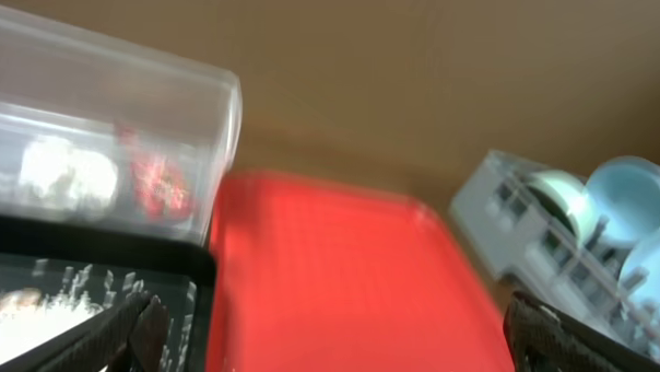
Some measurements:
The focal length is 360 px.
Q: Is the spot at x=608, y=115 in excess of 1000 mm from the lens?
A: No.
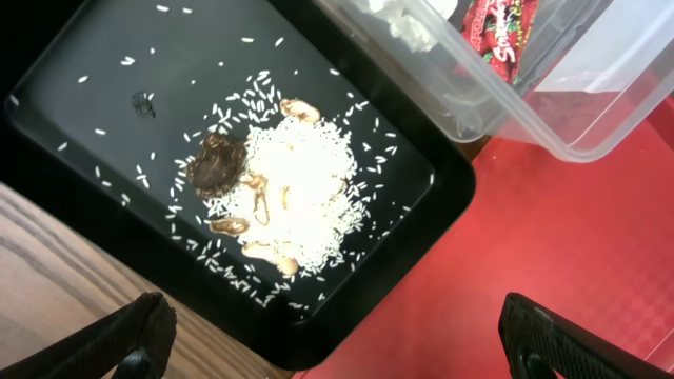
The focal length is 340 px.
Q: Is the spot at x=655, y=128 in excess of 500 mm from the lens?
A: No.
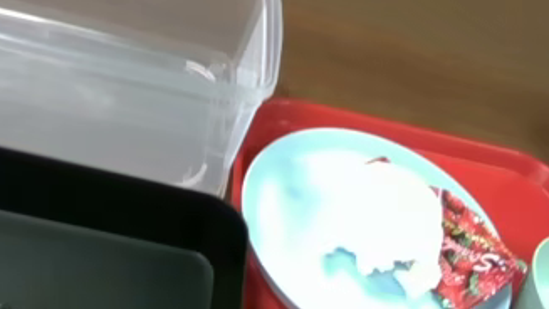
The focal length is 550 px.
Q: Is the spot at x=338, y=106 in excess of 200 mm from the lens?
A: Yes.
